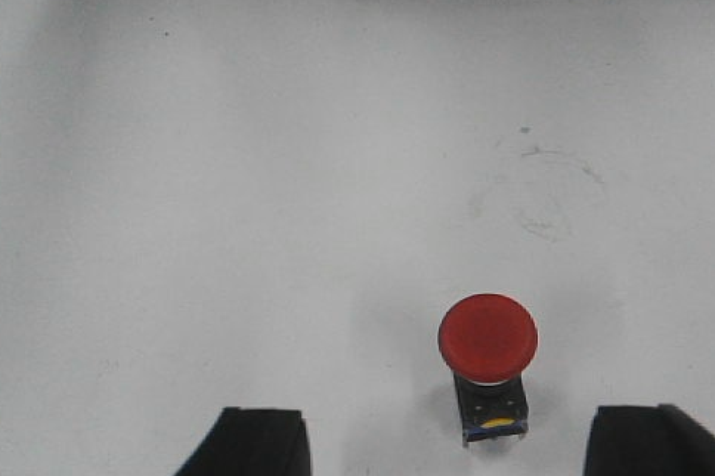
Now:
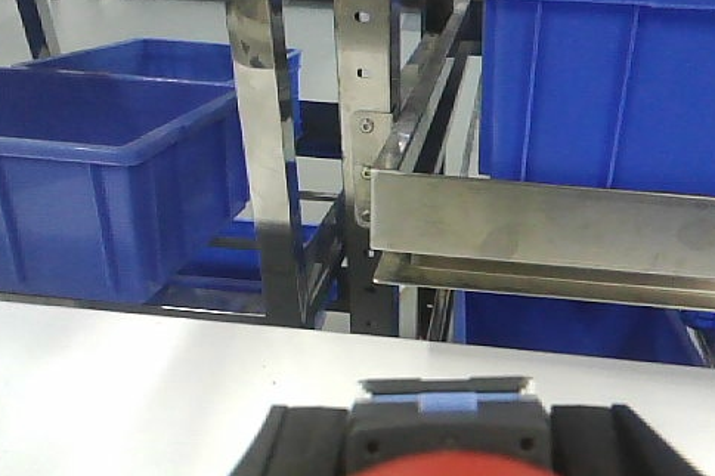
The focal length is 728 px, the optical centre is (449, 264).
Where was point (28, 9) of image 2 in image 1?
out of view
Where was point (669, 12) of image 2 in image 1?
out of view
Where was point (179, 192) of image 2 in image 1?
out of view
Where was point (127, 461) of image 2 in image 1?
[0, 136]
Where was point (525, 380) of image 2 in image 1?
moved
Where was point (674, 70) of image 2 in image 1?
out of view
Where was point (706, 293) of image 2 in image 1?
out of view
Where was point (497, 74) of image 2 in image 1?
out of view
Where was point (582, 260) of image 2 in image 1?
out of view
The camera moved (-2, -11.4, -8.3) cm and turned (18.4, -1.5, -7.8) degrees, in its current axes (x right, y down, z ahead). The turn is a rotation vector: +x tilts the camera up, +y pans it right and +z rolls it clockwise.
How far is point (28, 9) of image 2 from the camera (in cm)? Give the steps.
Same point in image 1: out of view, so can't triangulate
Estimated depth ≈ 133.7 cm
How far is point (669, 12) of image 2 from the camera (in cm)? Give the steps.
Same point in image 1: out of view, so can't triangulate
Estimated depth ≈ 50.4 cm
